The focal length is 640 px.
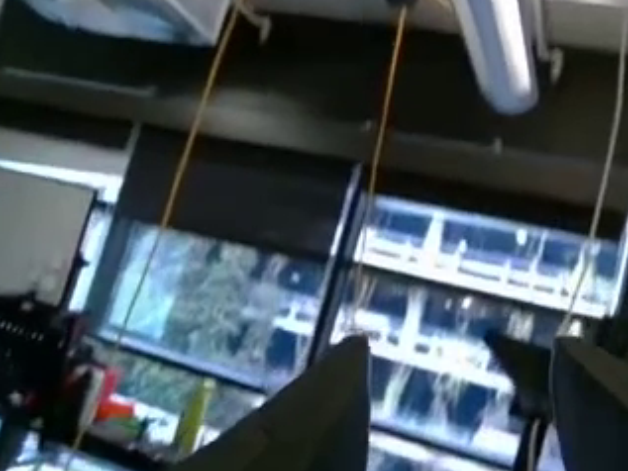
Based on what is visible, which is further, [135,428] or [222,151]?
[222,151]

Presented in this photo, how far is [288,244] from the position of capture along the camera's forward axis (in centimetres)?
404.9

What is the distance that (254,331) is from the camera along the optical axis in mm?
3974

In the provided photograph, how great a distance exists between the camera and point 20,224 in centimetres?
464.0

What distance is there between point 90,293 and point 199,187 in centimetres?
99.6

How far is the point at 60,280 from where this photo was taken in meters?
4.444

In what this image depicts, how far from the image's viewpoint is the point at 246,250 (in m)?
4.125

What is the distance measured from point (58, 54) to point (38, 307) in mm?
2792

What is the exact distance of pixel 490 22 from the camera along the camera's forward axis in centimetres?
199.7

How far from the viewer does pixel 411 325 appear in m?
3.696

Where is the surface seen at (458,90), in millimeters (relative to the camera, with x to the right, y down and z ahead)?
(878, -879, 3808)

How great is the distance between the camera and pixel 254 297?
403.5cm

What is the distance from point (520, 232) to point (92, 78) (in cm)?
312.1

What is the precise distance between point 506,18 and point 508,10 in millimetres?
43

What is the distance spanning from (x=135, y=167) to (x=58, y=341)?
2.117 meters

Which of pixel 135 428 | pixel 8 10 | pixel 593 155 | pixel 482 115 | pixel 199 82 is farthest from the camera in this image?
pixel 8 10

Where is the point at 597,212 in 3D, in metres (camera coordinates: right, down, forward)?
(1.584, -0.129, 3.415)

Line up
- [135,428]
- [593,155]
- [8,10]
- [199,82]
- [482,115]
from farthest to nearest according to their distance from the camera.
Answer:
[8,10] > [199,82] > [482,115] > [593,155] > [135,428]

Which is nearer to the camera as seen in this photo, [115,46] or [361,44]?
[361,44]

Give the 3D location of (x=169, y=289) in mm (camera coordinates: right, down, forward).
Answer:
(-900, 349, 4226)

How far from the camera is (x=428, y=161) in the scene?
379.2 centimetres

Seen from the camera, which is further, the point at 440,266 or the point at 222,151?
the point at 222,151

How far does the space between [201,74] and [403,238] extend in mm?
1795
